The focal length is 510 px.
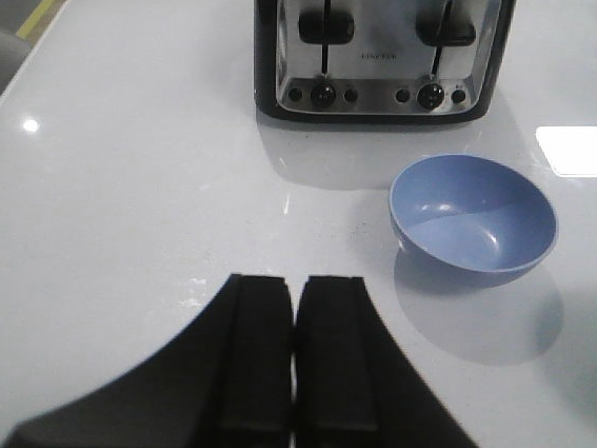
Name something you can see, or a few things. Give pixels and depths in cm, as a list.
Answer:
- blue bowl [473, 217]: 48.7 cm

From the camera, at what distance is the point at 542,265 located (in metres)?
0.461

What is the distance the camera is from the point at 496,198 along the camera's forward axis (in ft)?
1.563

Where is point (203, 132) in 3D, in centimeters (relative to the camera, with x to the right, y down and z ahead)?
(-10.8, -10.5, 58.4)

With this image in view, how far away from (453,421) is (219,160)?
49.9 cm

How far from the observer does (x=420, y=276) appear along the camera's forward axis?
0.452 meters

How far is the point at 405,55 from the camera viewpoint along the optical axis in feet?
1.706

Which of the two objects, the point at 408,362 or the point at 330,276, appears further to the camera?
the point at 330,276

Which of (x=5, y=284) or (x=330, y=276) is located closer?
(x=330, y=276)

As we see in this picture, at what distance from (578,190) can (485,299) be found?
181 millimetres

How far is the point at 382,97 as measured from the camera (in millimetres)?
552

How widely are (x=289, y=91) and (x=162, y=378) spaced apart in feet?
1.641

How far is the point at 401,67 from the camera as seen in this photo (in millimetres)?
532

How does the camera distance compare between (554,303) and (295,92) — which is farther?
(295,92)

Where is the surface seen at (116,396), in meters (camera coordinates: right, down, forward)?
(-0.024, 0.023, 0.071)

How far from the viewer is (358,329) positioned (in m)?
0.095

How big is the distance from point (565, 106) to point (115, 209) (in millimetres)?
528

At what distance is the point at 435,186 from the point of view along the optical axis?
0.485 meters
